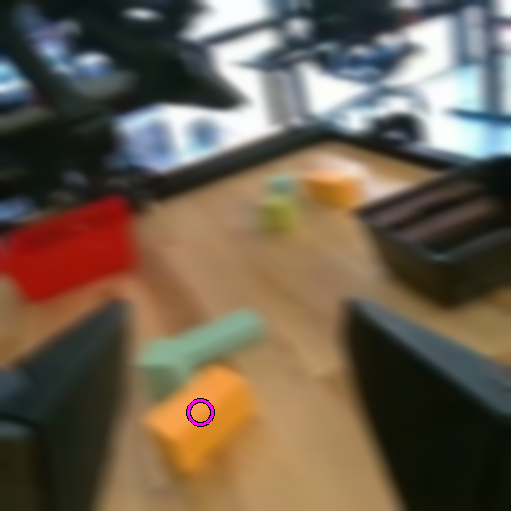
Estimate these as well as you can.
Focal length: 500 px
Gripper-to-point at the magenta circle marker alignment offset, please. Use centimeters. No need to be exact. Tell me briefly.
1 cm left and 15 cm down, then it's aligned.
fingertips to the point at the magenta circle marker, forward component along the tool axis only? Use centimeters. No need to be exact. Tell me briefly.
15 cm ahead.
